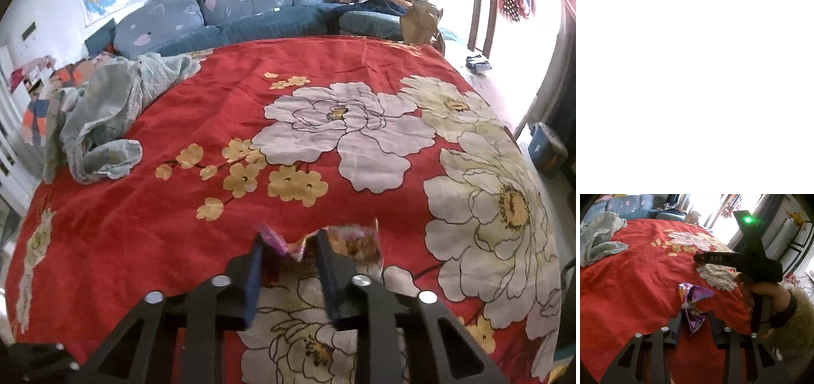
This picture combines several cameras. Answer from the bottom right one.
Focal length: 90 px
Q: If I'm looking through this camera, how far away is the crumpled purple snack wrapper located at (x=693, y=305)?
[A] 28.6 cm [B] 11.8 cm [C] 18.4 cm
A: [B] 11.8 cm
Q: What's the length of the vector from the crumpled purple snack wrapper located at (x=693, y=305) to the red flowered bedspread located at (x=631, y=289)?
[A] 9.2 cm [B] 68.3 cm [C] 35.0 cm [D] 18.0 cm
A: [A] 9.2 cm
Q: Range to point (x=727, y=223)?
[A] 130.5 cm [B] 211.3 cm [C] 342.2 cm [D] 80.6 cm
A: [B] 211.3 cm
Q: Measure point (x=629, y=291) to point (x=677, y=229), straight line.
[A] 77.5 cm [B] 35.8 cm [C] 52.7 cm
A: [B] 35.8 cm
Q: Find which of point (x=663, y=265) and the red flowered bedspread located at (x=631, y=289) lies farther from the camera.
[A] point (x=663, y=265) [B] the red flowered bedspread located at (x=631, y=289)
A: [A] point (x=663, y=265)
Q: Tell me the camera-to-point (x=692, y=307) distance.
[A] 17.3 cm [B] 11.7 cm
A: [B] 11.7 cm
